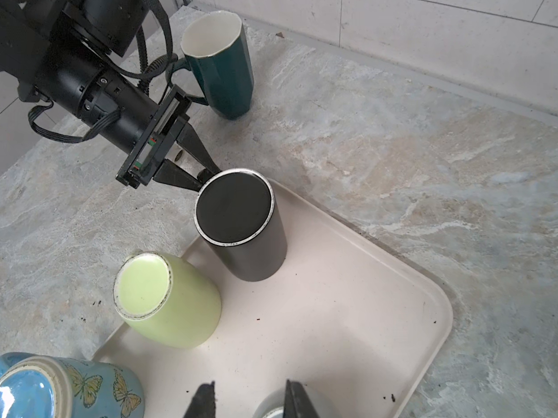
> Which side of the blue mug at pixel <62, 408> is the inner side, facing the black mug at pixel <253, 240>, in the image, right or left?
right
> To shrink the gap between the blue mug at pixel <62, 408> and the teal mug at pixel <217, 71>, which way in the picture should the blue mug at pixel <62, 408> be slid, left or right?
right
